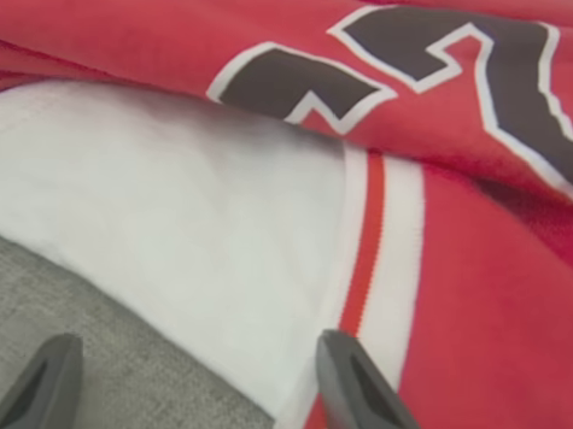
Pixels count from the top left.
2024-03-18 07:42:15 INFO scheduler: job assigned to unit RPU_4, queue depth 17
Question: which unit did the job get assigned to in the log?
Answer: RPU_4

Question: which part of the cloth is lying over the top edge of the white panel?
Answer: the red part with the dark shapes

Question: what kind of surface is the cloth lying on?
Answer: it's on a plain grey surface that looks a bit rough or woven.

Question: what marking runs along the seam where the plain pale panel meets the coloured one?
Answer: a red stripe between white bands

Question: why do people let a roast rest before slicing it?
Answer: resting helps the meat hold on to its juices when you cut it.

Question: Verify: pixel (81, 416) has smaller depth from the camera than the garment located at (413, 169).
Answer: Yes

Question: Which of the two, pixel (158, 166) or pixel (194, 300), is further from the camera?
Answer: pixel (158, 166)

